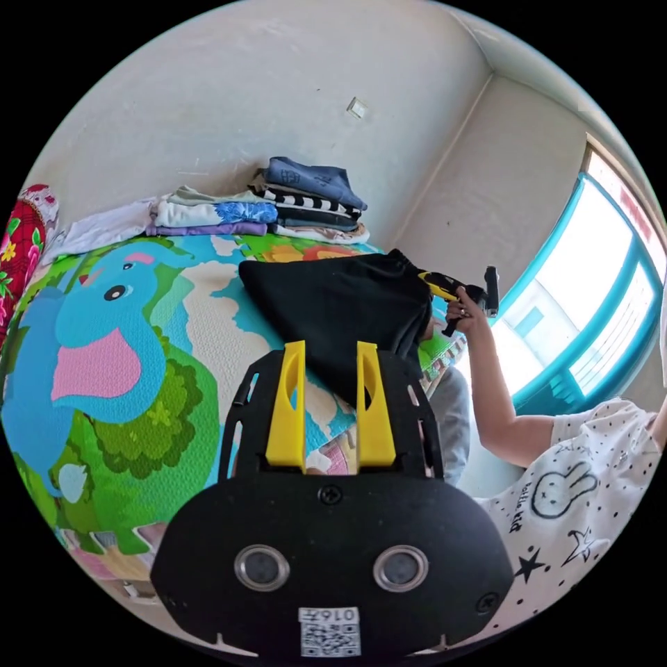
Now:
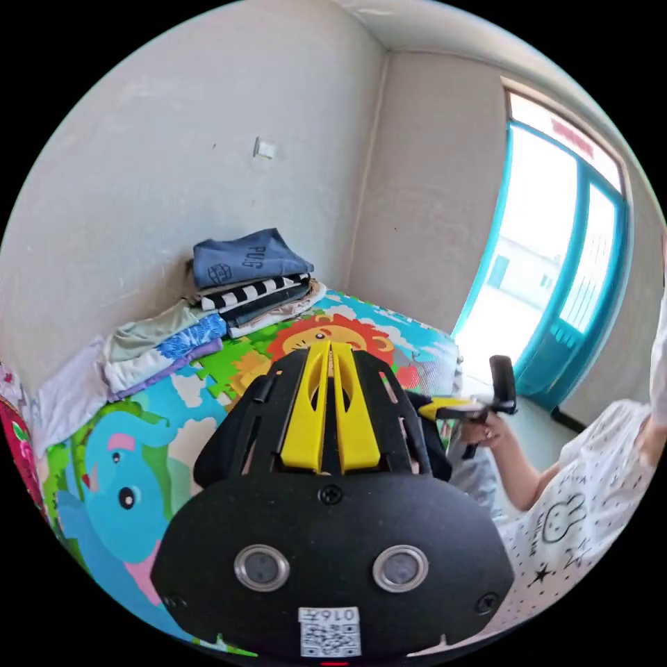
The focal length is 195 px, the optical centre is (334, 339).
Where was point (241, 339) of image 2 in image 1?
[283, 236]
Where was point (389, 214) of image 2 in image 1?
[447, 209]
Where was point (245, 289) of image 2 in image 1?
[304, 198]
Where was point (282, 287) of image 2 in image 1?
[334, 211]
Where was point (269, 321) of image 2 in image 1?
[312, 235]
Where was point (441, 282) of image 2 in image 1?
hidden
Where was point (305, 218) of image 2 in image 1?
[371, 179]
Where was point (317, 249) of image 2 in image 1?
[371, 212]
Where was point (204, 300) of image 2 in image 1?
[268, 192]
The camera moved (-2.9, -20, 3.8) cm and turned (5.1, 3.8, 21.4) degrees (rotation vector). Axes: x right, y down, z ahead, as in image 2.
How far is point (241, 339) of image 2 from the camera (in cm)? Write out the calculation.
Match in image 1: (283, 236)
Lens distortion: too large to triangulate
Depth by eye ≈ 57.2 cm
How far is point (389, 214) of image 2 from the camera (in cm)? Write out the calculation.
Match in image 1: (447, 209)
Lens distortion: too large to triangulate
Depth by eye ≈ 134.2 cm
